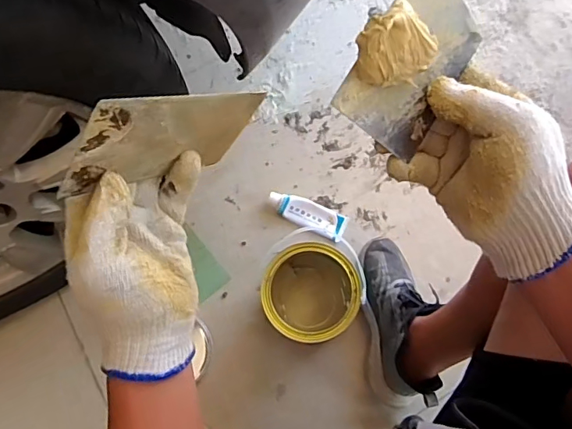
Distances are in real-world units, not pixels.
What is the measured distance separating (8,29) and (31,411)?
775 millimetres

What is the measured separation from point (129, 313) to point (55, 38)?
28.0cm

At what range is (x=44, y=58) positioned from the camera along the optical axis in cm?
45.8

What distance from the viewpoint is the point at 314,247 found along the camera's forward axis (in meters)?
0.766

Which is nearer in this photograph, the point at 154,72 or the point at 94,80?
the point at 94,80

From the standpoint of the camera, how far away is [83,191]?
32.9 centimetres

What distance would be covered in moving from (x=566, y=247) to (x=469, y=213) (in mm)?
65

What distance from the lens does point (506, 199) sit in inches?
12.19

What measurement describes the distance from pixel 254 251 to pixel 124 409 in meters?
0.581

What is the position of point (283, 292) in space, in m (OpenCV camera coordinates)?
(-0.004, 0.145, 0.889)

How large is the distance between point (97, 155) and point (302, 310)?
636 millimetres

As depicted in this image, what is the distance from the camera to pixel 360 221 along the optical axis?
0.940 m

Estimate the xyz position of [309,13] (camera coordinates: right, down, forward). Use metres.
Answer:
(0.053, -0.448, 1.073)

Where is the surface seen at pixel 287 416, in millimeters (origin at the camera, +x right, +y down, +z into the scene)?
(3, 349, 831)

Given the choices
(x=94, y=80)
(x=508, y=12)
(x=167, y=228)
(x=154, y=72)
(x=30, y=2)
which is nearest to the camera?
(x=167, y=228)

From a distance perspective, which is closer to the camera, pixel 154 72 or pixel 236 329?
pixel 154 72

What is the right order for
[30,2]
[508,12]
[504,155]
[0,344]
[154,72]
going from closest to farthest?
[504,155] → [30,2] → [154,72] → [0,344] → [508,12]

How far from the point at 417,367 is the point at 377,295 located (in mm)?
133

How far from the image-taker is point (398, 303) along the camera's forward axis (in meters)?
0.781

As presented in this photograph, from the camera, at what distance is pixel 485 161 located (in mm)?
311

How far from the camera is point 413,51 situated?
0.297m

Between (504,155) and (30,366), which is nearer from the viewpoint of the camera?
(504,155)

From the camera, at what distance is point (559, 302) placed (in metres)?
0.325
